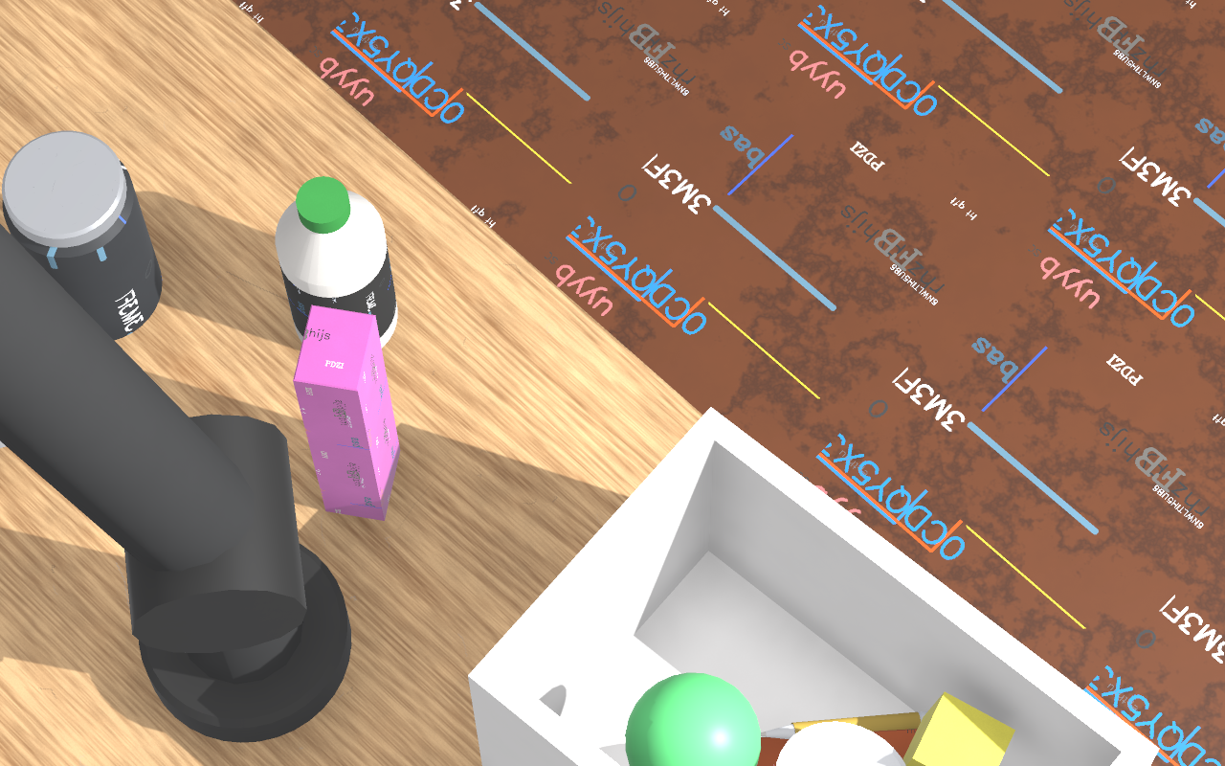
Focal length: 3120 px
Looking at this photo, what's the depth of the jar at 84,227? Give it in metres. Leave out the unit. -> 1.77
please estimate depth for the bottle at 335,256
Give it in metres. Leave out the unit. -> 1.78
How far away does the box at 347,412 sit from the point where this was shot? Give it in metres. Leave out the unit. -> 1.70
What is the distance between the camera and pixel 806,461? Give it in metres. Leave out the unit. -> 2.67
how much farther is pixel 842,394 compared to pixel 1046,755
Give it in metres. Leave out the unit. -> 1.00
